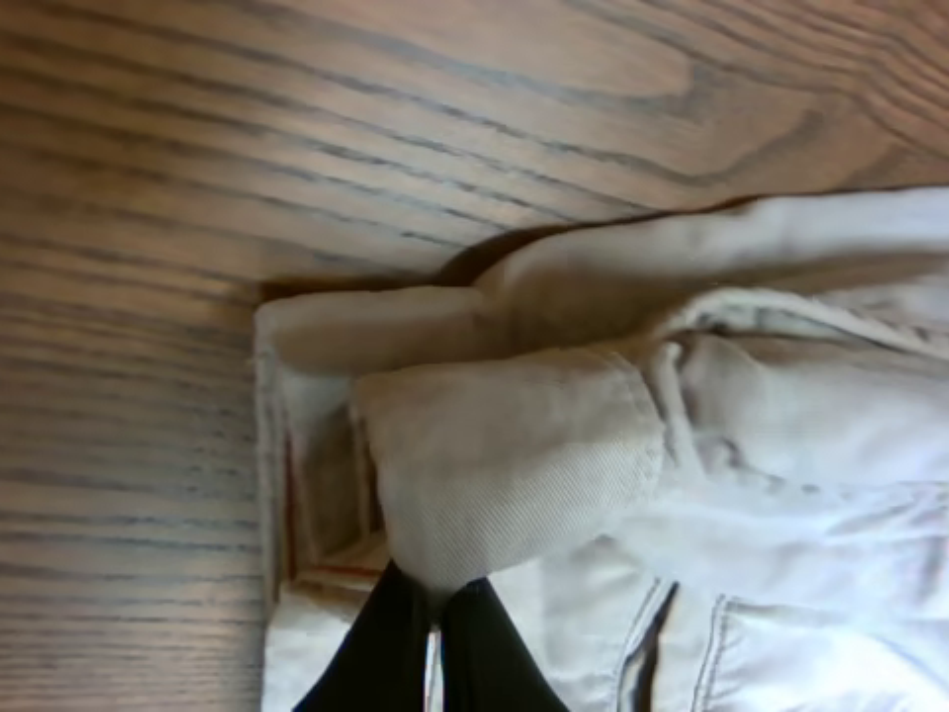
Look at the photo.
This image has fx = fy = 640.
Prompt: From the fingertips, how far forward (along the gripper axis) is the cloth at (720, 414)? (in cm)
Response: Roughly 4.9 centimetres

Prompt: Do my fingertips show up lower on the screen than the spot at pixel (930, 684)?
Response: No

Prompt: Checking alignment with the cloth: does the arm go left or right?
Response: Right

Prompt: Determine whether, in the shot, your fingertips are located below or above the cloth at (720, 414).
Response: Below

